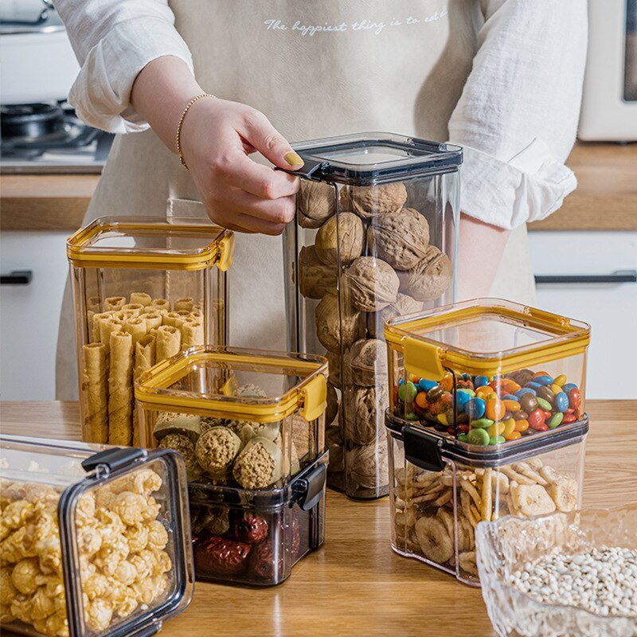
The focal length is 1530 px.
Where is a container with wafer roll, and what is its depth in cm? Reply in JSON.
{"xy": [142, 307], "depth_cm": 104.3}
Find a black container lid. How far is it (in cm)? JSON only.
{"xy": [475, 455], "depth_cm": 91.3}
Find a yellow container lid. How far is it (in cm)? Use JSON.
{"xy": [483, 338], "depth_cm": 99.0}
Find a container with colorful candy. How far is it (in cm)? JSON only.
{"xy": [487, 370], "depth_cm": 90.5}
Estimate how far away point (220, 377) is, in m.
0.985
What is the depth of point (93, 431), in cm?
104.7
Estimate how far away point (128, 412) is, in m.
1.033
